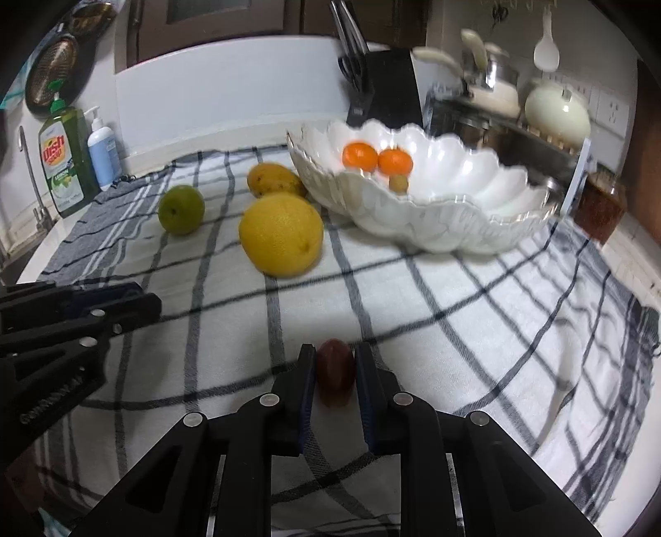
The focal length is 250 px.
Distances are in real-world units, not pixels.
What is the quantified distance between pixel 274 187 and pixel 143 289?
0.157 meters

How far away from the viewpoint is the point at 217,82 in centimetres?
35.2

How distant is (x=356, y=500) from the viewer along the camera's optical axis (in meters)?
0.081

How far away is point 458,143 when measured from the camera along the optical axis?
0.303 metres

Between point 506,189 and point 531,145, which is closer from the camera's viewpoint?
point 506,189

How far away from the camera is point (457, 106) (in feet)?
1.382

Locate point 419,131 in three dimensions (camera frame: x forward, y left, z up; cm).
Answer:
(32.1, -13.0, 23.2)

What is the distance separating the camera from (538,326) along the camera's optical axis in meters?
0.150

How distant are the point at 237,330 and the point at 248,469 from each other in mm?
106

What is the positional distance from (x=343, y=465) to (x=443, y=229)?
14.4cm

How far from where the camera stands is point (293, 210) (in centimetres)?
15.0

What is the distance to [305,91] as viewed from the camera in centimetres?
43.5

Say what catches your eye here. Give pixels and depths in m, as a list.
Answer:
- small red fruit (335, 370): 0.105 m

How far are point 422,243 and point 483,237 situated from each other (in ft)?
0.152

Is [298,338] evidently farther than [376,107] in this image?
No

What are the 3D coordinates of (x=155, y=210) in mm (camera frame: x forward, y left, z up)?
(255, 226, 94)

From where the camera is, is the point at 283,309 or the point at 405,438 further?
the point at 283,309

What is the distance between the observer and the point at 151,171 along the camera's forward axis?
0.382 m
